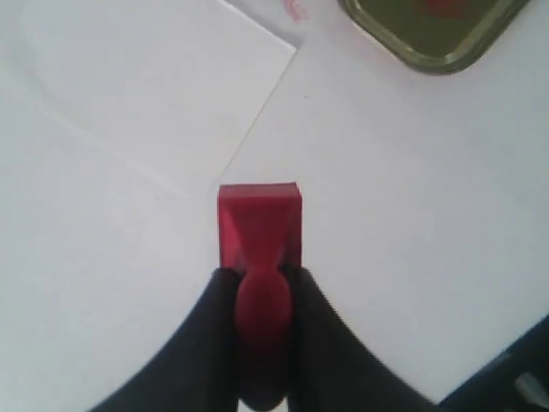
distance between the point at 75,284 and the white paper at 134,83: 12 centimeters
the point at 336,78 depth estimate: 26 centimeters
closer to camera (the red stamp at 258,227 vs the white paper at 134,83): The red stamp
true distance the point at 439,403 to the red stamp at 258,227: 22 centimeters
